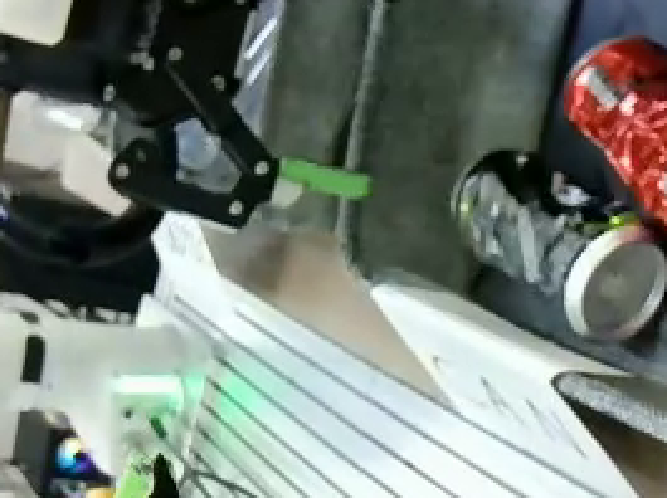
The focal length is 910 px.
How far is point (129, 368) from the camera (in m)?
1.048
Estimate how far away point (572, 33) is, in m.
0.460
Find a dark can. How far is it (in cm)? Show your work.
Pixel: (567, 242)
Endpoints: (529, 284), (593, 198)
Apparent size = sqrt((593 - 529)^2 + (284 - 198)^2) = 107 px
Real size: about 4.8 cm
Distance = focal length * real size / apparent size = 910 * 4.8 / 107 = 40.8 cm
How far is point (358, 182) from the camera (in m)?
0.428
